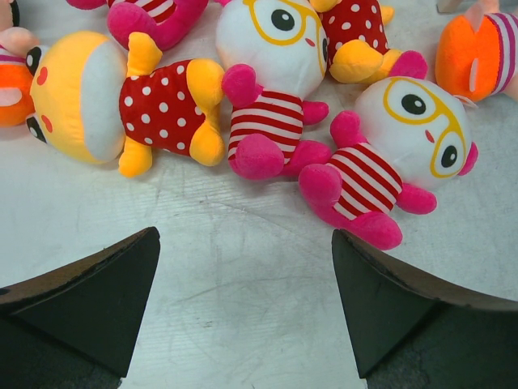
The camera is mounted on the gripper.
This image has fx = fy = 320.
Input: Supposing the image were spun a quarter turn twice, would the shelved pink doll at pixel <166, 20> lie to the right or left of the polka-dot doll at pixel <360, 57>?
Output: Right
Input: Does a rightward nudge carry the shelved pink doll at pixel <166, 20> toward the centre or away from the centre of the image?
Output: Toward the centre
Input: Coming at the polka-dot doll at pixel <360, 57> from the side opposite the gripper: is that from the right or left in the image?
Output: Right
